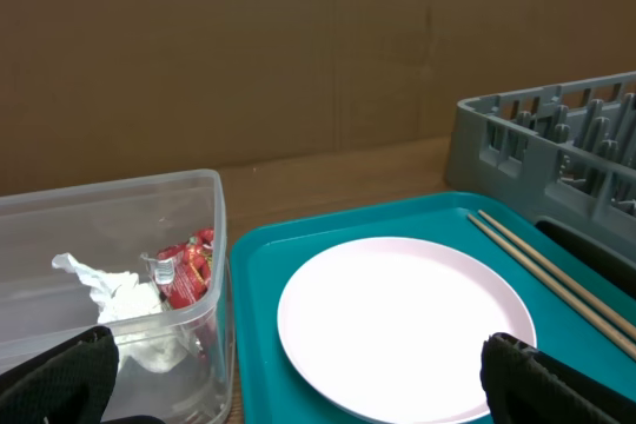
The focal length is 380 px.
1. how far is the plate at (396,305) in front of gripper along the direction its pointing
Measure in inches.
7.0
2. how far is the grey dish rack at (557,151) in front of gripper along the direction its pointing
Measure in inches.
10.5
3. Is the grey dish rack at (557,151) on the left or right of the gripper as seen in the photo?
right
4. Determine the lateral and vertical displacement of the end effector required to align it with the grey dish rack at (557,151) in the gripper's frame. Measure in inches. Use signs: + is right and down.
[9.2, 1.2]
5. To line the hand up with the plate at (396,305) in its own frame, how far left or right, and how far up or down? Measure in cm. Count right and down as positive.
[7.8, 13.4]
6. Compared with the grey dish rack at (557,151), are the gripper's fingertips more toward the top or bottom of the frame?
bottom
